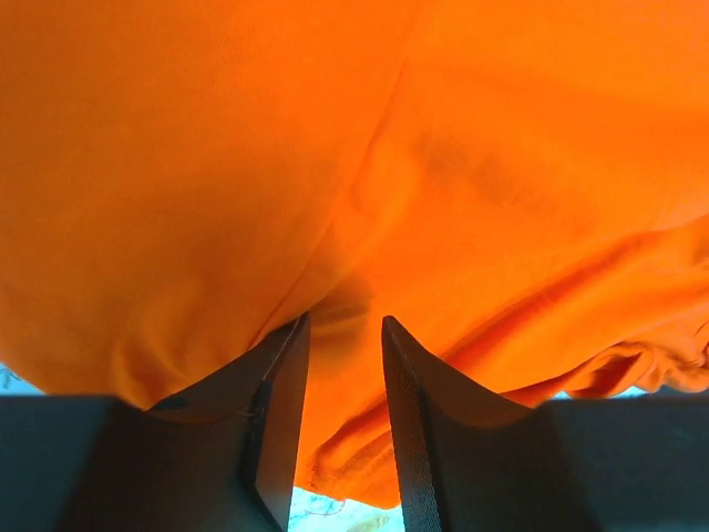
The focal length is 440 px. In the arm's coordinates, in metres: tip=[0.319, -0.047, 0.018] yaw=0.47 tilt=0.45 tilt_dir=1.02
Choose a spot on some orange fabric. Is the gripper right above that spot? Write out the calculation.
Orange fabric: pixel (481, 172)
Going straight down, the gripper lands at: (341, 322)
Offset right in the image ≈ 0.043 m
Offset up in the image ≈ 0.050 m
Image right, in the arm's axes = (cos(yaw), sin(yaw)) = (cos(0.47), sin(0.47)) = (0.892, 0.453)
Image up, in the arm's axes = (-sin(yaw), cos(yaw)) = (-0.453, 0.892)
Move = offset right × image right + offset up × image up = 0.043 × (0.892, 0.453) + 0.050 × (-0.453, 0.892) = (0.016, 0.064) m
New position = tip + move = (0.319, -0.047) + (0.016, 0.064) = (0.335, 0.017) m
Distance to move = √(0.016² + 0.064²) = 0.066 m
Lined up (within 0.02 m)? 0.066 ≥ 0.02, so no
